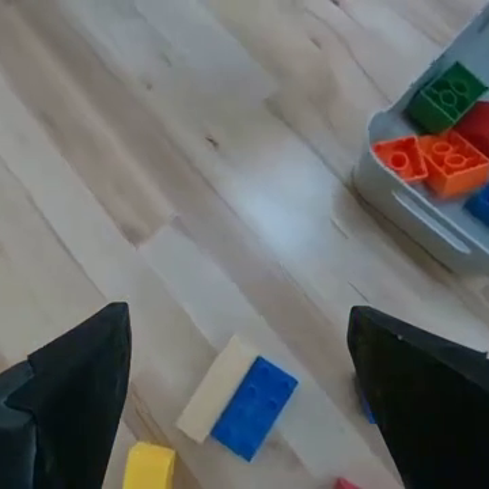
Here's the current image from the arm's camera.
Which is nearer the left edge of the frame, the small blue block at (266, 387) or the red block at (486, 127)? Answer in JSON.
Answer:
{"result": "the small blue block"}
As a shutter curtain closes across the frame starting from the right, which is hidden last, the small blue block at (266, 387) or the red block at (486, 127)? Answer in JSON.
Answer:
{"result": "the small blue block"}
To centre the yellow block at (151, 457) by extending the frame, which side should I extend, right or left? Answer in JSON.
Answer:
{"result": "left"}
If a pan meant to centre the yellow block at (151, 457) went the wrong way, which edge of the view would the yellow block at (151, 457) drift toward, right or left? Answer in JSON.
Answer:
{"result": "left"}
